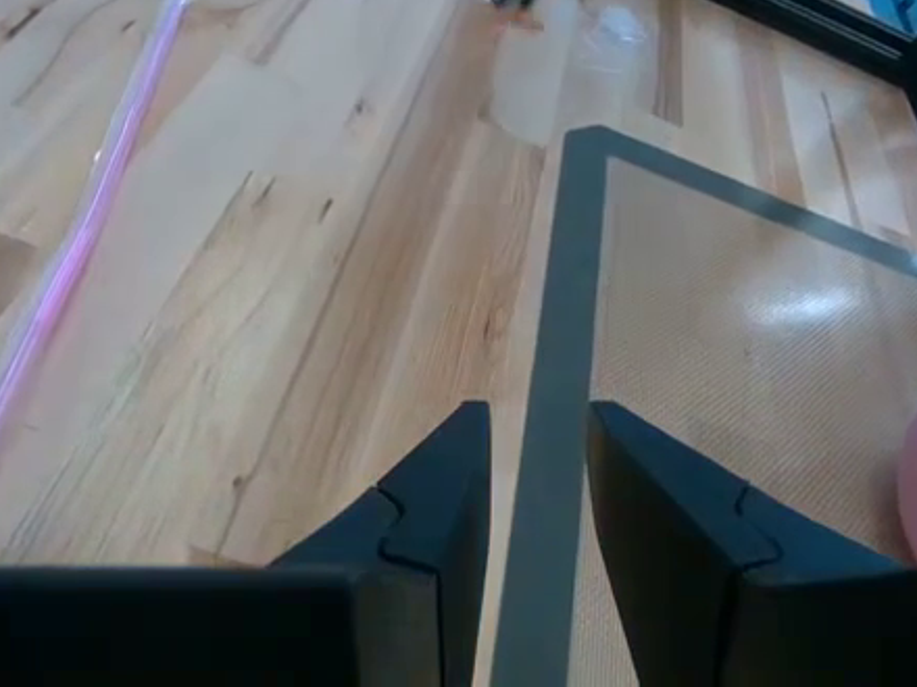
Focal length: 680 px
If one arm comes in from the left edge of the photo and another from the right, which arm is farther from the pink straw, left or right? right
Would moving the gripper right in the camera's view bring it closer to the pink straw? no
